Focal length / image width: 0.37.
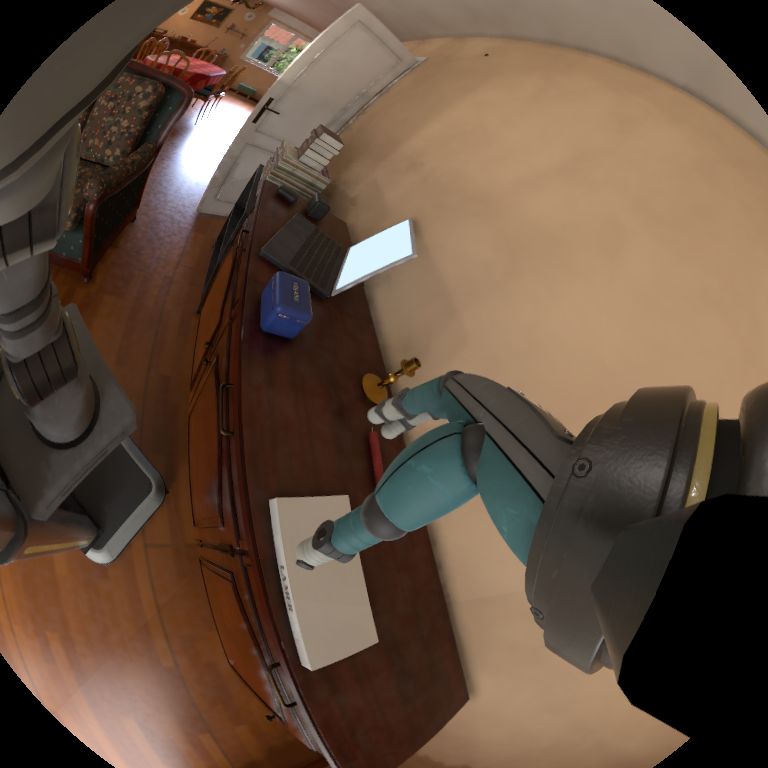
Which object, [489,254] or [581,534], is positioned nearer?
[581,534]

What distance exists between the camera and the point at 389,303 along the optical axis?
881mm

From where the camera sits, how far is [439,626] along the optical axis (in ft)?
1.642

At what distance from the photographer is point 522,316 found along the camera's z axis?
1.890ft

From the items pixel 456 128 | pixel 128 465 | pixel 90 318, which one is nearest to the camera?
pixel 128 465

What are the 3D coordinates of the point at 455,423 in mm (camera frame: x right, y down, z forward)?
(21, 12, 82)

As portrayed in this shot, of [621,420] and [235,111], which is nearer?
[621,420]

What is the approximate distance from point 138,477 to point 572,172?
5.506 feet

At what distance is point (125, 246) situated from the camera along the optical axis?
1.125 meters

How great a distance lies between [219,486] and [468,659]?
790 mm

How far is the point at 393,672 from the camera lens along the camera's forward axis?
360 mm

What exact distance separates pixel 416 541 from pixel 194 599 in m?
1.073

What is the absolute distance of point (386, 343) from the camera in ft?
2.827

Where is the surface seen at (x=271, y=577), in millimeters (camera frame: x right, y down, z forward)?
(-175, 301, 343)

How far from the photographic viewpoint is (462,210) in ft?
2.387

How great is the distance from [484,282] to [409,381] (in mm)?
334

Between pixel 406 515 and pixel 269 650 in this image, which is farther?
pixel 269 650

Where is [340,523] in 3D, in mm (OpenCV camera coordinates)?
(-16, 52, 95)

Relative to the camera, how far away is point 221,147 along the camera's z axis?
2.273m

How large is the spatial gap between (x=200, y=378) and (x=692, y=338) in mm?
1427

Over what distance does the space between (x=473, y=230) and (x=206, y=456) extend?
3.274ft

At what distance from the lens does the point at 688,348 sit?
0.307 m

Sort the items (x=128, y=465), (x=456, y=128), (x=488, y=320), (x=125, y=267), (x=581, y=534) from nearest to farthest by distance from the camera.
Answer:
(x=581, y=534) → (x=488, y=320) → (x=128, y=465) → (x=456, y=128) → (x=125, y=267)
